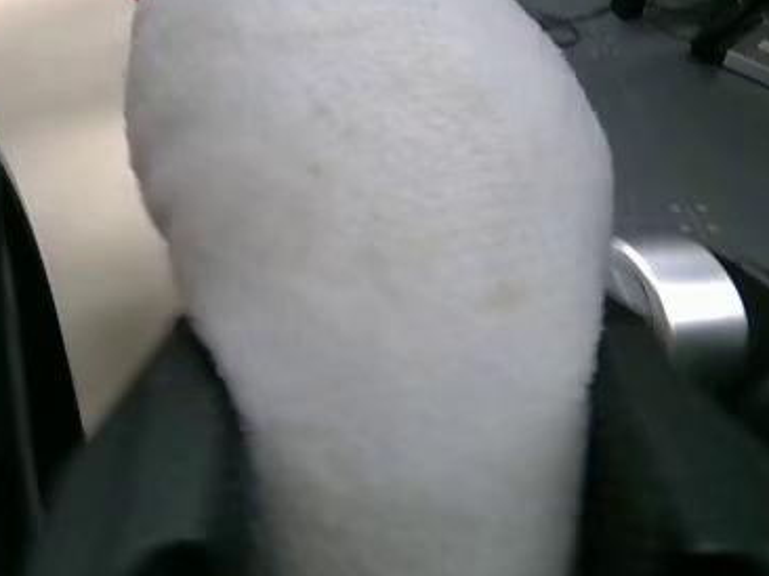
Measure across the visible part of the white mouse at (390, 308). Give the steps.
Real size ≈ 3.4 cm
Edges: (212, 351), (603, 257)
Size in the image = √((603 - 212)² + (351 - 257)²) = 402 px
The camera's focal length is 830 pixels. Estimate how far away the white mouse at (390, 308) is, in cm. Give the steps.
Distance from the camera = focal length × real size / size in the image = 830 × 3.4 / 402 = 7.0 cm
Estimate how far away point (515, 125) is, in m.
0.07
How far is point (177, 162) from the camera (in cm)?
7.5
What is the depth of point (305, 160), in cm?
6.8
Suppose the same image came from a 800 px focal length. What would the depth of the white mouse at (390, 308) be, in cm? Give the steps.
Distance from the camera = focal length × real size / size in the image = 800 × 3.4 / 402 = 6.8 cm
